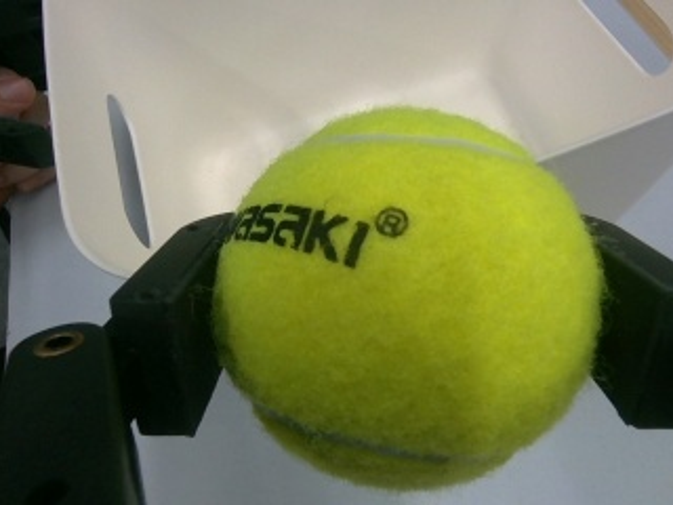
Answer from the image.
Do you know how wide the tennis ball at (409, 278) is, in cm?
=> The tennis ball at (409, 278): about 6.4 cm.
